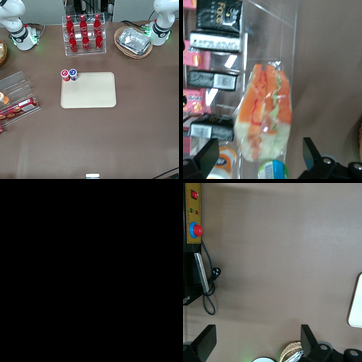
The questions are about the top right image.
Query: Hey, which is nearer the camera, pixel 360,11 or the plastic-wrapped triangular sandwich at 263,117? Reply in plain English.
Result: The plastic-wrapped triangular sandwich at 263,117 is closer to the camera.
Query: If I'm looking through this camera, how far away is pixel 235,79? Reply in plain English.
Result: It's roughly 8.6 inches from the lens.
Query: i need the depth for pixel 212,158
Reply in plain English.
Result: Somewhere near 4.9 inches.
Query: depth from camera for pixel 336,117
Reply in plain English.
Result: Estimated at 15.5 inches.
